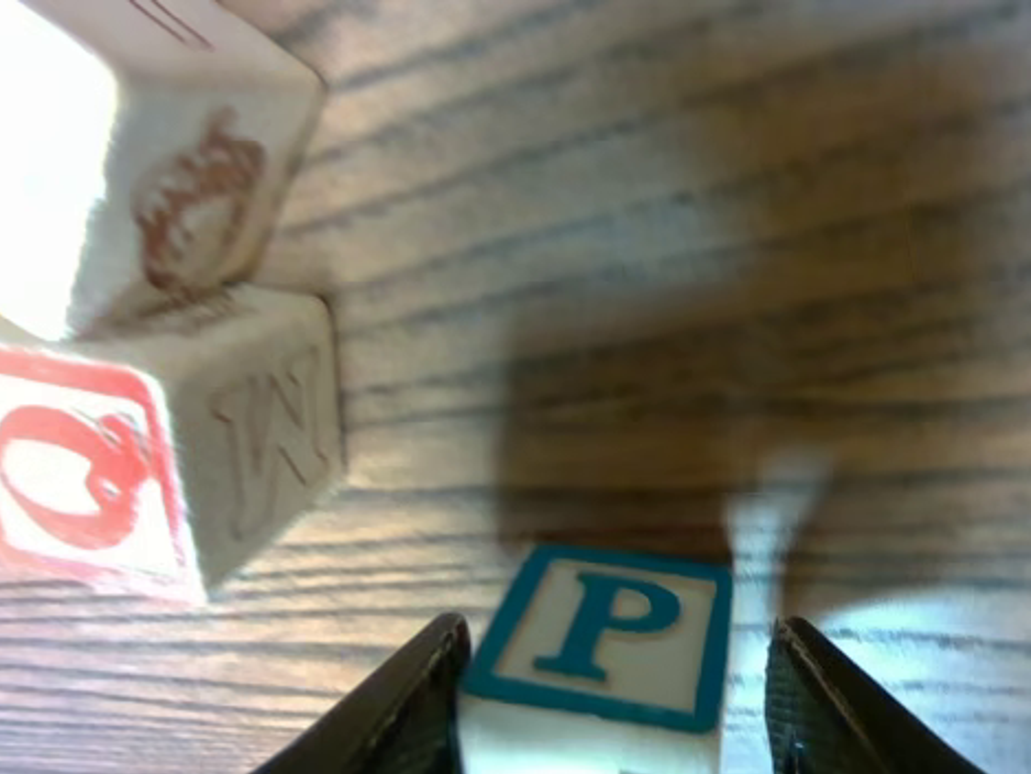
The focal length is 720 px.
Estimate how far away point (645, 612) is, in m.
0.090
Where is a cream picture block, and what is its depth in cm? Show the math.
Position in the image: (594, 678)
Edge pixels: (470, 664), (722, 685)
Apparent span = sqrt((722 - 470)^2 + (685 - 664)^2) = 253 px
Actual span: about 2.8 cm
Depth = focal length * actual span / apparent span = 720 * 2.8 / 253 = 8.0 cm
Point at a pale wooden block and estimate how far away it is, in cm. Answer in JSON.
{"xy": [146, 443], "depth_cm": 7.5}
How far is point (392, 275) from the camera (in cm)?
9.5
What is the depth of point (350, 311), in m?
0.099
